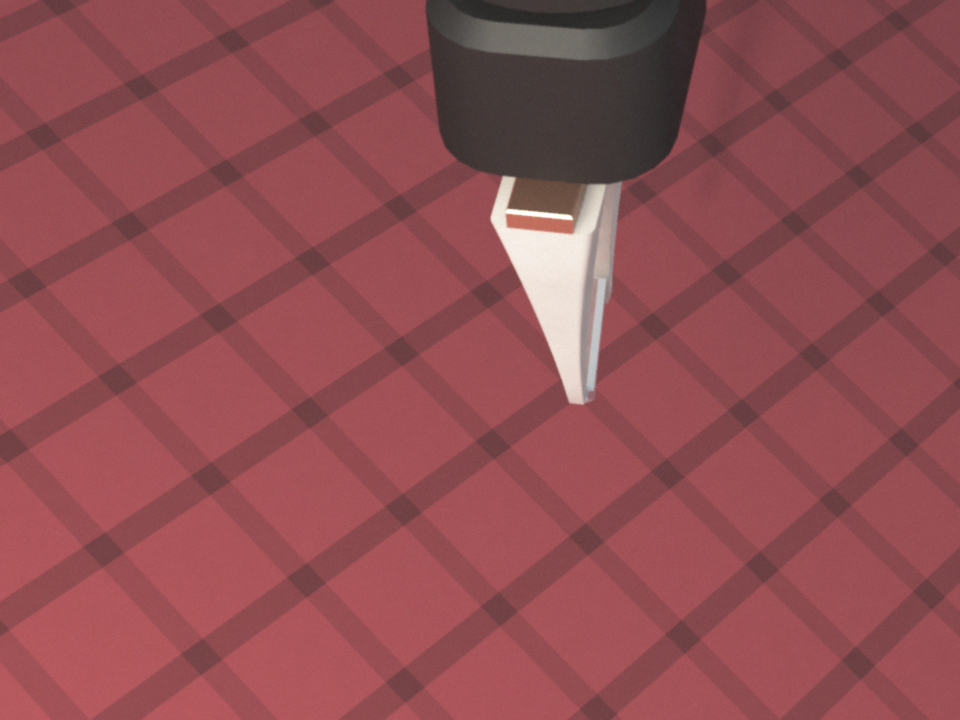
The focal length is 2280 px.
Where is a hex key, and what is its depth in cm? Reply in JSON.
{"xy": [594, 334], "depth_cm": 62.6}
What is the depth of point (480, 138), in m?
0.518
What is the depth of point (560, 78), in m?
0.498
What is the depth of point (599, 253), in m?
0.623
